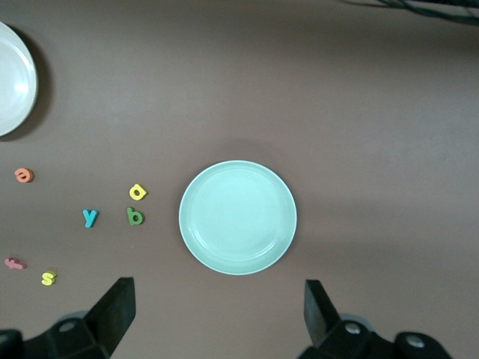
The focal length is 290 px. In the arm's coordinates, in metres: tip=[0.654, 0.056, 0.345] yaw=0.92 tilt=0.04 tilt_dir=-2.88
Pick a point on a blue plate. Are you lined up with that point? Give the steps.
Blue plate: at (238, 209)
Where the gripper would land: (240, 197)
Gap right in the picture ≈ -0.004 m
Gap up in the picture ≈ -0.022 m
Picture right, in the arm's axes = (cos(yaw), sin(yaw)) = (cos(0.92), sin(0.92)) = (0.606, 0.796)
Picture up, in the arm's axes = (-sin(yaw), cos(yaw)) = (-0.796, 0.606)
Move = gap right · picture right + gap up · picture up = -0.004 · (0.606, 0.796) + (-0.022) · (-0.796, 0.606) = (0.015, -0.017) m
New position = tip + move = (0.654, 0.056) + (0.015, -0.017) = (0.669, 0.039) m
Distance to move = √(0.015² + (-0.017)²) = 0.023 m
Lined up (within 0.02 m)? 0.023 ≥ 0.02, so no
